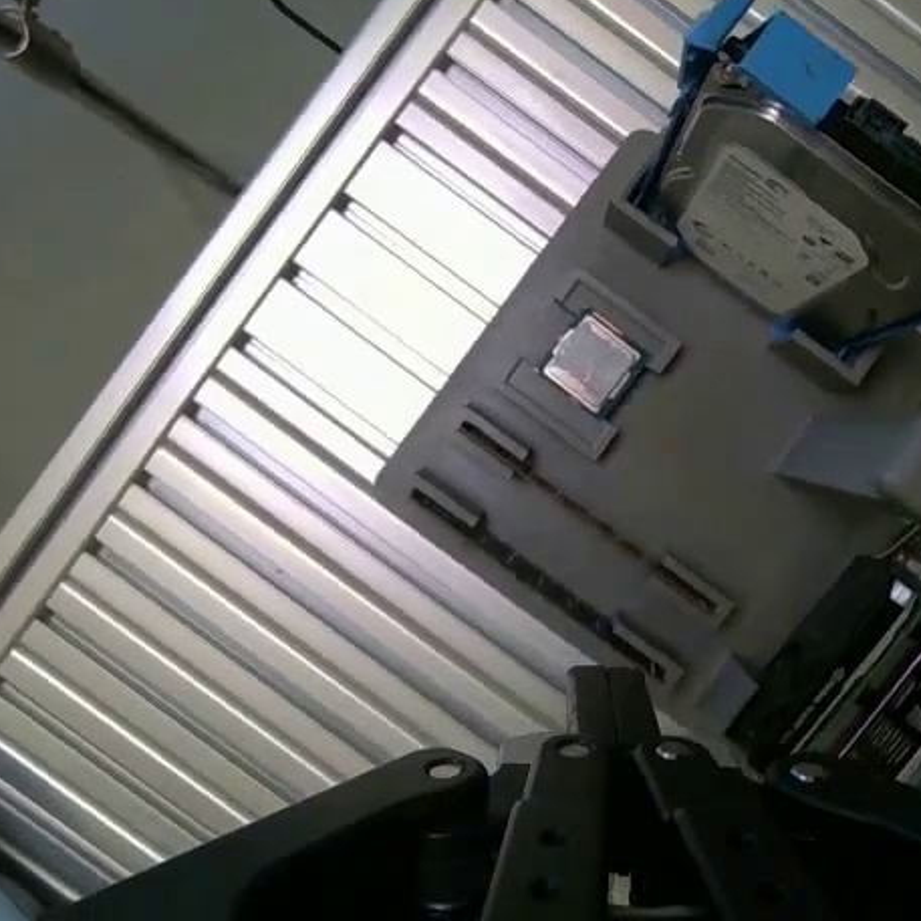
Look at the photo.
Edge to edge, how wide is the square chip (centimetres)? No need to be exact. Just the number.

4

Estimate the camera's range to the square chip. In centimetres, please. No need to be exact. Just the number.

35

